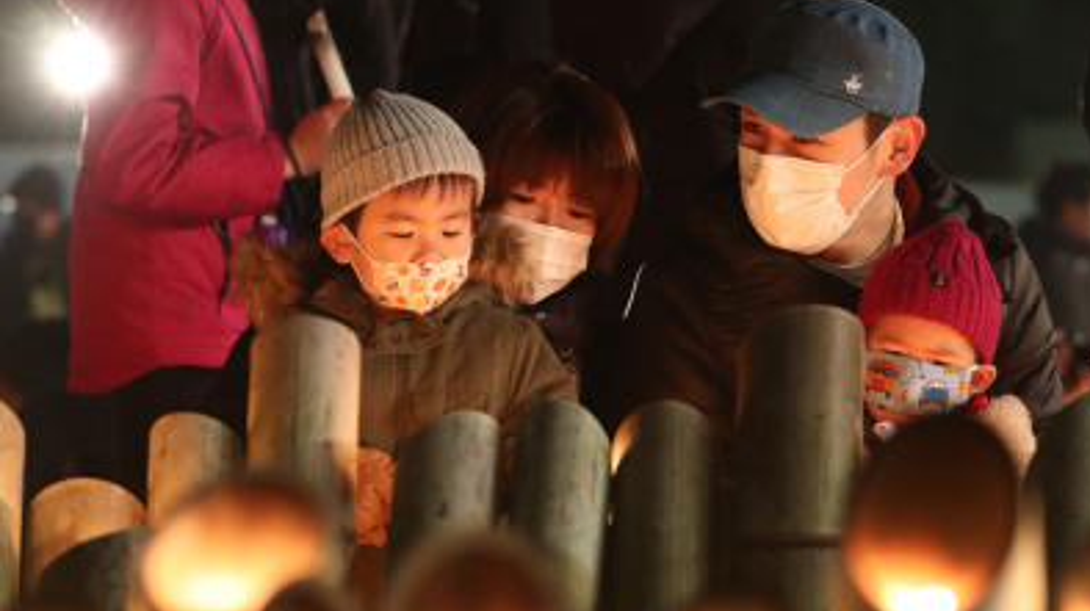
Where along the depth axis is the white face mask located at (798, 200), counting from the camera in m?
3.00 meters.

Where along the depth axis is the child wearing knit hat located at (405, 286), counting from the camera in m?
2.80 meters.

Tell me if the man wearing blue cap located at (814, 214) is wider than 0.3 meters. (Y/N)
Y.

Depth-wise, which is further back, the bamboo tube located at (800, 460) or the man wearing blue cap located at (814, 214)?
The man wearing blue cap.

